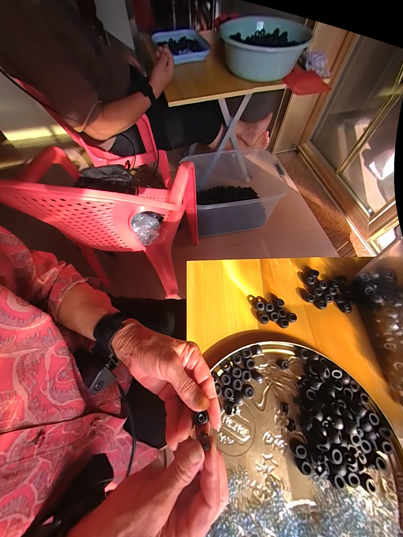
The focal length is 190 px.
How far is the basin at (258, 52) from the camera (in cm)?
64.1
